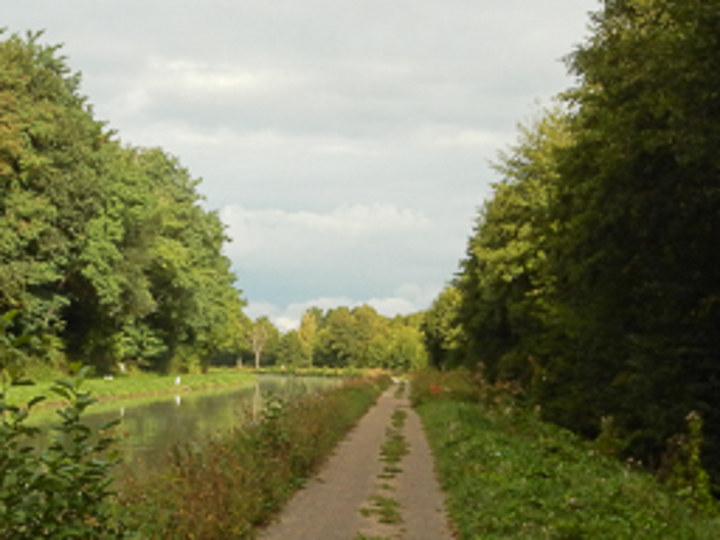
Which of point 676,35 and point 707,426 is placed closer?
point 676,35

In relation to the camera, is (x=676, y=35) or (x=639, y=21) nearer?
(x=676, y=35)

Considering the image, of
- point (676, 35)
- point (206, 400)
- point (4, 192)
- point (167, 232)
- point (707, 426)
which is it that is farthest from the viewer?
point (167, 232)

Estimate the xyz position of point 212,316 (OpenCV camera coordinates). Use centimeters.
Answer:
(-1214, 380, 7775)

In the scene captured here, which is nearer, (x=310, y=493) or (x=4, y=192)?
(x=310, y=493)

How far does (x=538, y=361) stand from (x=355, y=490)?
19.3m

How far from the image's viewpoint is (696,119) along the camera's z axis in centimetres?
1398

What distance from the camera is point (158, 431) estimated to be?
86.4 feet

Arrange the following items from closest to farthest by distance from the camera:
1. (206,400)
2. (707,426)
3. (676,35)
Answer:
(676,35)
(707,426)
(206,400)

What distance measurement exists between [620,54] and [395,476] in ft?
26.6

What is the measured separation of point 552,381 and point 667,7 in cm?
1506

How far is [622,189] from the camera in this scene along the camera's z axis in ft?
58.1

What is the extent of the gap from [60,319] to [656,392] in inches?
1339

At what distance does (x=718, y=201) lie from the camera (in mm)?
16399

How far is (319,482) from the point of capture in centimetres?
1590

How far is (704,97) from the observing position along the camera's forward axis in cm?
1360

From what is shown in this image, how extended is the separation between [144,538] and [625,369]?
15628 millimetres

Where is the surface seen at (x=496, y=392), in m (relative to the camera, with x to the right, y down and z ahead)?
(4.24, 4.09, 34.19)

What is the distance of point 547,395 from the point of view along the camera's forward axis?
29790mm

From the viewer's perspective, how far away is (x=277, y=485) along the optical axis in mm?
13495

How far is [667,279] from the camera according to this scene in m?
18.5

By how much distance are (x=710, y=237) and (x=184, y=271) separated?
51.7 meters

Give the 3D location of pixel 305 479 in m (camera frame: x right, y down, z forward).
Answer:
(-0.96, 3.40, 15.88)
